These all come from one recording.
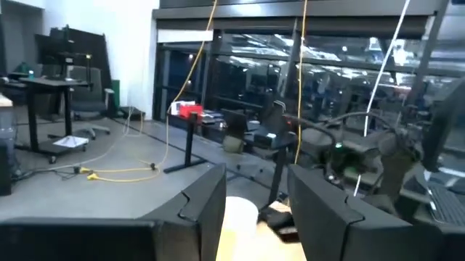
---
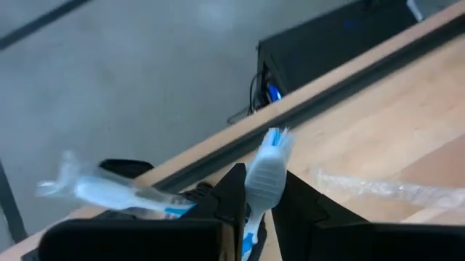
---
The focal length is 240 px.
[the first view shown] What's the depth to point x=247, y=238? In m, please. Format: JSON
{"estimate_m": 0.54}
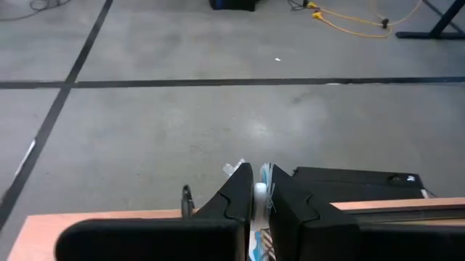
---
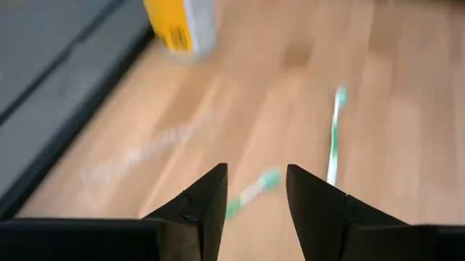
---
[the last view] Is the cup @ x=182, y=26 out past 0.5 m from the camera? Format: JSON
{"estimate": false}
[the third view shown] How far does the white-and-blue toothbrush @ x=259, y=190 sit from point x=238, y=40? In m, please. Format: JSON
{"estimate_m": 2.21}
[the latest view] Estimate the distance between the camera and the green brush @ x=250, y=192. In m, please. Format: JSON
{"estimate_m": 0.31}
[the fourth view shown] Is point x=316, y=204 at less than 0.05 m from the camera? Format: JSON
{"estimate": false}
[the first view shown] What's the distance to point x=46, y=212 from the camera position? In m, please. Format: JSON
{"estimate_m": 1.99}
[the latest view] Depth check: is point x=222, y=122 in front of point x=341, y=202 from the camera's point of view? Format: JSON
{"estimate": false}
